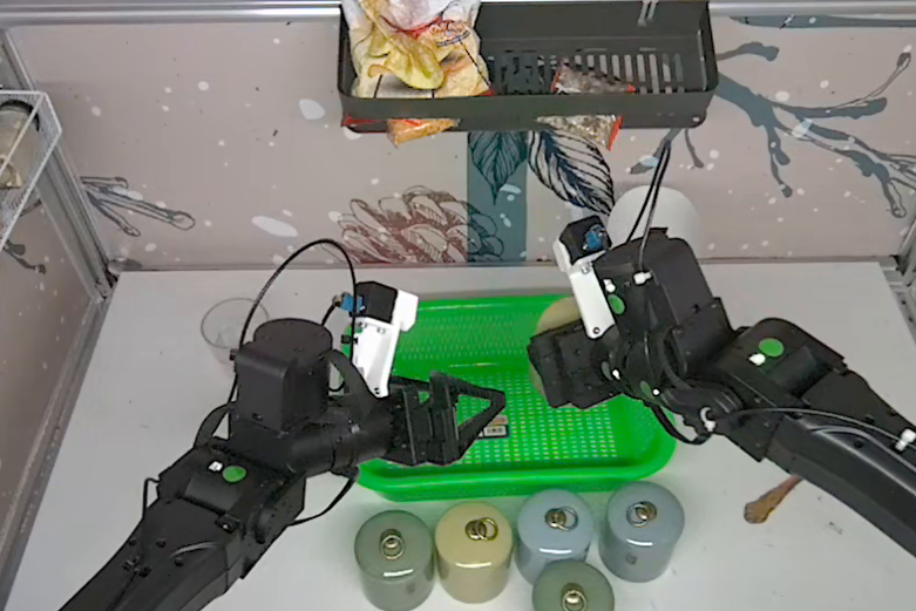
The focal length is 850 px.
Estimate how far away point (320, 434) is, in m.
0.647
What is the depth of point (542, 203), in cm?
120.5
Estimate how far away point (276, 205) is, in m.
1.199
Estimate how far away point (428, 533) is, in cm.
87.2
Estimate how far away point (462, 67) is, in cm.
88.7
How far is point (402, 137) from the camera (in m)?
0.911
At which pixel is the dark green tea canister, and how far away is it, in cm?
(394, 549), 84.8 cm
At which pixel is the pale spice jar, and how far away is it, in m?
(1, 150), 0.851 m
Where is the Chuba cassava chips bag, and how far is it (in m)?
(418, 29), 0.875 m
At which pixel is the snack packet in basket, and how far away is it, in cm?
(568, 80), 92.5 cm
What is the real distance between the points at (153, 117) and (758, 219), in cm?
84.4
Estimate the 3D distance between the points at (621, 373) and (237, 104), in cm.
68.5
